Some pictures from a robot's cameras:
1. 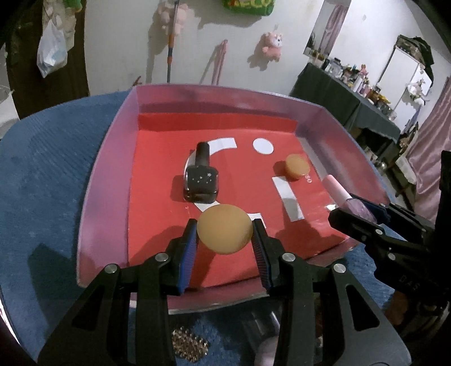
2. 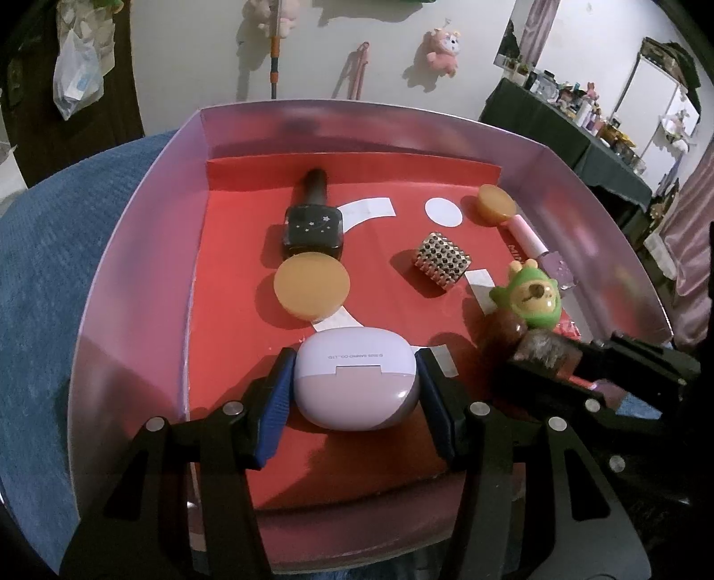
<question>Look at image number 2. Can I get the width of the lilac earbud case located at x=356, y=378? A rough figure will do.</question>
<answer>My estimate is 48 mm.</answer>
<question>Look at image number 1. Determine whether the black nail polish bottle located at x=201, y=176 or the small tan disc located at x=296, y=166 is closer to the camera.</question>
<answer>The nearer one is the black nail polish bottle.</answer>
